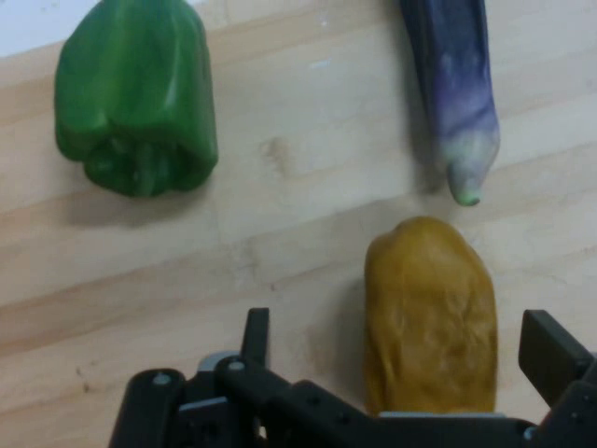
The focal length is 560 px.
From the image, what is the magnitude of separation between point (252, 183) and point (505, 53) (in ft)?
0.478

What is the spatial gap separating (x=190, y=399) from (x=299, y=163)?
0.570 ft

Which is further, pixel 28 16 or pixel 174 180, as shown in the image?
pixel 28 16

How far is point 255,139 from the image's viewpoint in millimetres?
288

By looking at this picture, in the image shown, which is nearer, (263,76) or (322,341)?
(322,341)

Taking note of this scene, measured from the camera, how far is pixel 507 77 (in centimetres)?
28.8

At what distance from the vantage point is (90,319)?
26.7cm

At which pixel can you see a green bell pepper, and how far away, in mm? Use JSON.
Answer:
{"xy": [135, 98], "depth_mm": 230}

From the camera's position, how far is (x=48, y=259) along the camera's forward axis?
0.907 ft

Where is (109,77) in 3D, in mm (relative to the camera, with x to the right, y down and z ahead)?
(-78, -60, 234)

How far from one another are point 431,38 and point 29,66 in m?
0.212

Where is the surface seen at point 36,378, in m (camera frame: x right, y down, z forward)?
(-0.120, 0.071, 0.260)

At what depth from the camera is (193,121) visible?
0.240 m

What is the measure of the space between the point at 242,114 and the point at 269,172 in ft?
0.117

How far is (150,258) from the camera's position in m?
0.273

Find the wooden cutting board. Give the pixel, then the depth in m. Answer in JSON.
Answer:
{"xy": [280, 243], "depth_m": 0.271}

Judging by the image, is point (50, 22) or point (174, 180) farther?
point (50, 22)

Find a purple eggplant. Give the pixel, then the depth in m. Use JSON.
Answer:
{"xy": [452, 84], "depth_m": 0.257}

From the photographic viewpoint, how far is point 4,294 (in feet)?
0.895

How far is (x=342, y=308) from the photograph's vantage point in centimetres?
26.0
